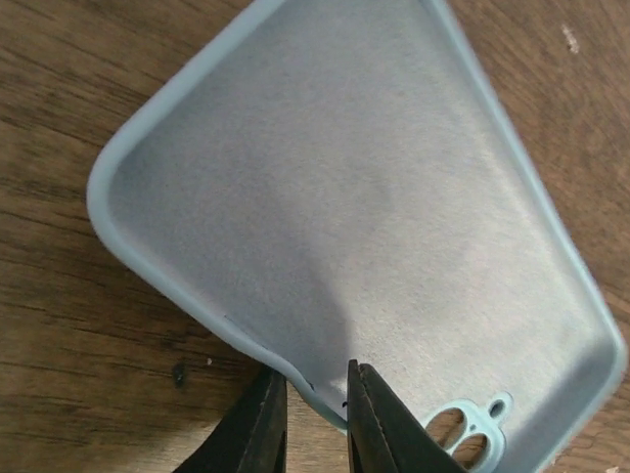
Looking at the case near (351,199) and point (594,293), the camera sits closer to the case near (351,199).
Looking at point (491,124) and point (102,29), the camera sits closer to point (102,29).
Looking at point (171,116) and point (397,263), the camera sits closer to point (171,116).
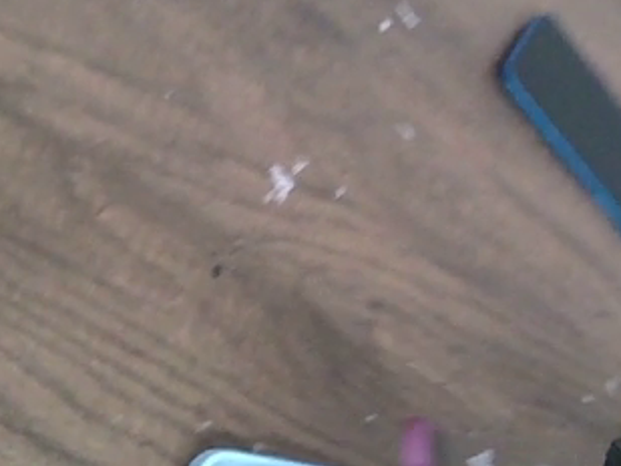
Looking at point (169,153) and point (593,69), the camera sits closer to point (169,153).
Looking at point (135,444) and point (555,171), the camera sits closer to point (135,444).
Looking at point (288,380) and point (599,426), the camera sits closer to point (288,380).
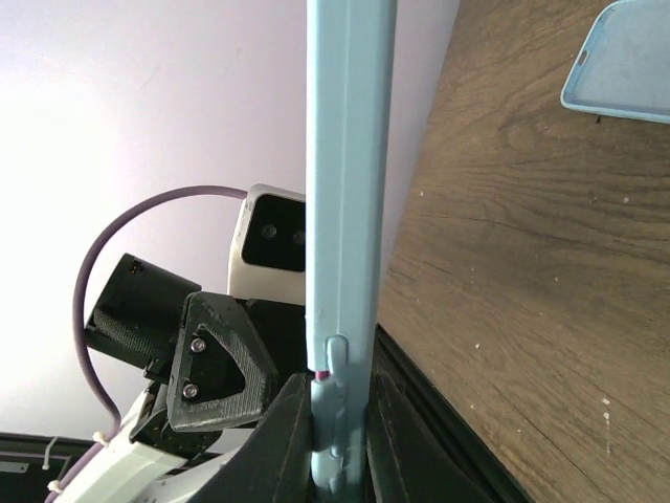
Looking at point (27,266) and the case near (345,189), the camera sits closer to the case near (345,189).
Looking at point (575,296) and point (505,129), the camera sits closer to point (575,296).
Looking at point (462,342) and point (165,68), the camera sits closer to point (462,342).
